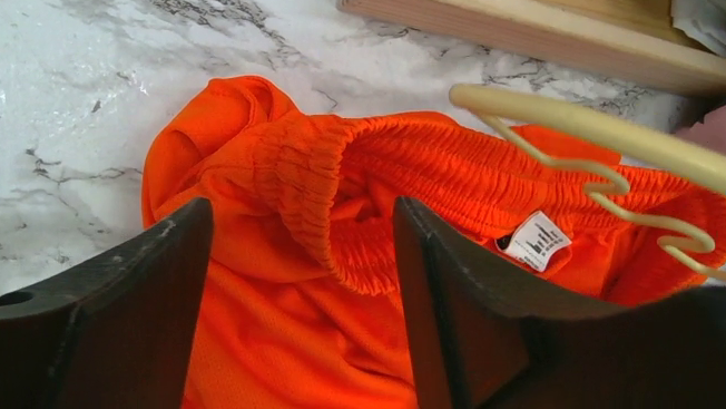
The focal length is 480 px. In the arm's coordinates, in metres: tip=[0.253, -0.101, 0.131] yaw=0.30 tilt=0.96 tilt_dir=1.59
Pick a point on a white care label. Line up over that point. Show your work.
White care label: pixel (538, 239)
Spot straight below the gripper: (258, 196)
Gap right in the picture ≈ 0.159 m
Gap up in the picture ≈ -0.028 m
Picture right, in the arm's axes = (cos(yaw), sin(yaw)) = (cos(0.30), sin(0.30)) = (0.955, 0.296)
Picture up, in the arm's axes = (-sin(yaw), cos(yaw)) = (-0.296, 0.955)
Move = gap right * picture right + gap up * picture up = 0.159 * (0.955, 0.296) + (-0.028) * (-0.296, 0.955) = (0.160, 0.020) m
New position = tip + move = (0.253, -0.101) + (0.160, 0.020) = (0.413, -0.081) m
Length of the move = sqrt(0.160^2 + 0.020^2) = 0.161 m
Lined up to begin with (within 0.02 m)? 0.161 >= 0.02, so no
